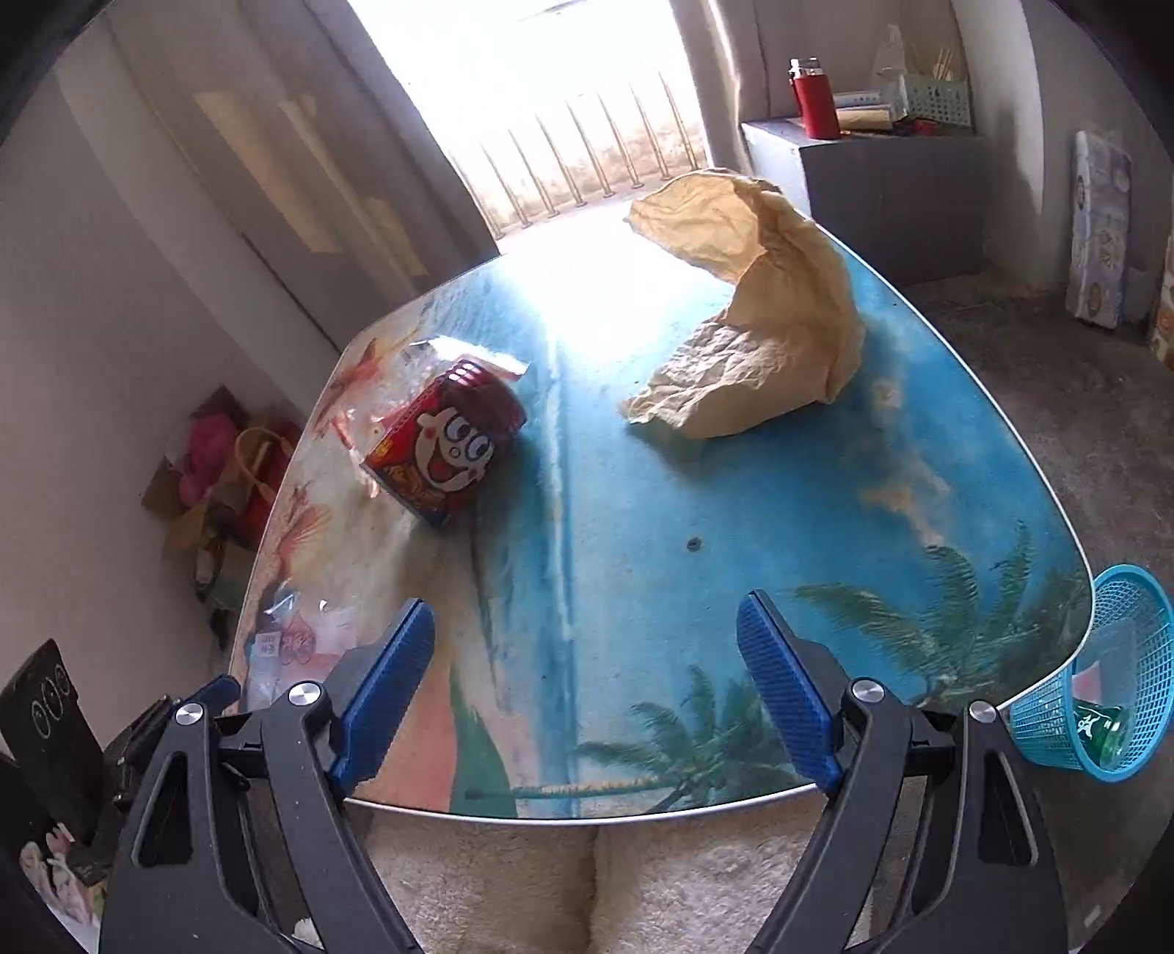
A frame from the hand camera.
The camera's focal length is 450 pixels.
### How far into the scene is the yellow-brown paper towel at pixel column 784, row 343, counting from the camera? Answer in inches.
about 8.7in

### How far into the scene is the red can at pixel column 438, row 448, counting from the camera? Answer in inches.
about 9.8in

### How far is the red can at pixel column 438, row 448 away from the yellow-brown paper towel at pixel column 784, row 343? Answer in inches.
about 8.0in

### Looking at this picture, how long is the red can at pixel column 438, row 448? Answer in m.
about 0.093m

